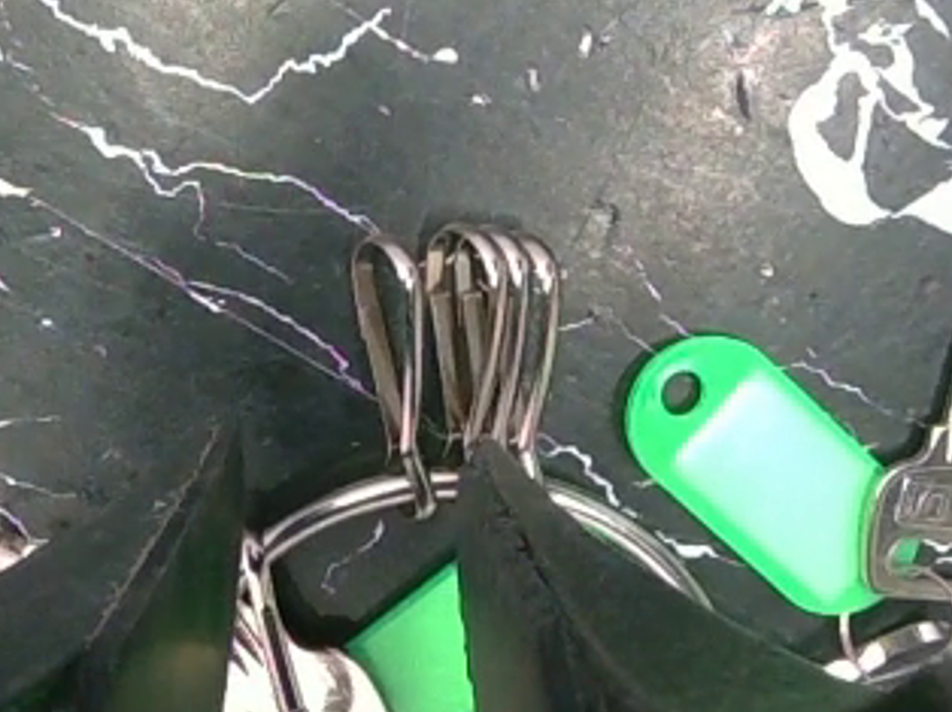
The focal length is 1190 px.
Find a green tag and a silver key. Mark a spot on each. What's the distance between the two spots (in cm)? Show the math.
Green tag: at (732, 440), depth ≈ 15.9 cm
Silver key: at (950, 501), depth ≈ 16.3 cm
Offset across the image ≈ 3.3 cm
Depth offset = 16.3 - 15.9 = 0.4 cm
Total distance = √(offset across the image² + depth offset²) = √(3.3² + 0.4²) = 3.3 cm
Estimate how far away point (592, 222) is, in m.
0.16
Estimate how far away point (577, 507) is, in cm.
16.3
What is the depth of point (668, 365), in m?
0.16
